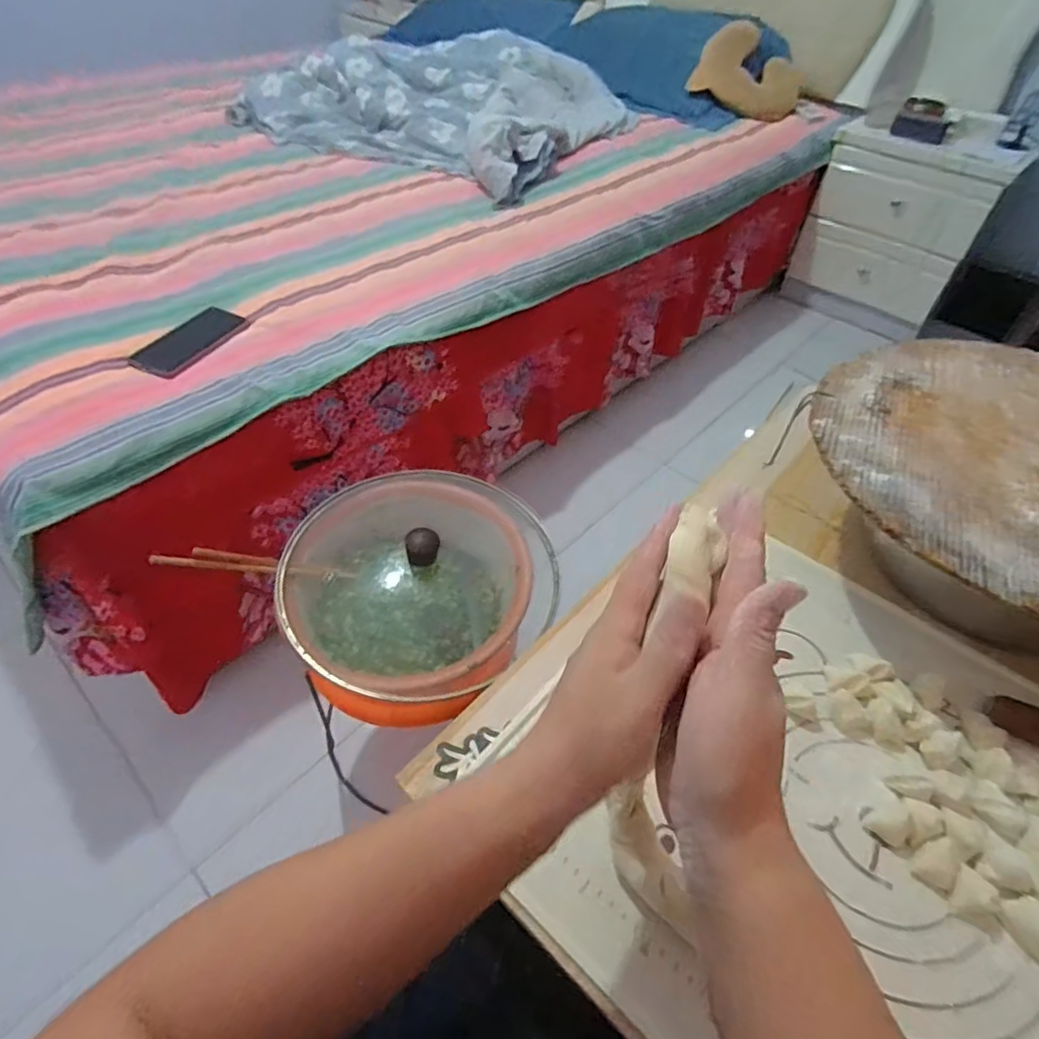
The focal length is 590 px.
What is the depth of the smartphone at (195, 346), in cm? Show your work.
Edge pixels: (142, 371), (237, 314)
Actual span across the line of sight ≈ 15.9 cm
Span in the image = √((237 − 142)² + (371 − 314)²) = 111 px
Distance from the camera = focal length × actual span ÷ span in the image = 590 × 15.9 ÷ 111 = 84.5 cm
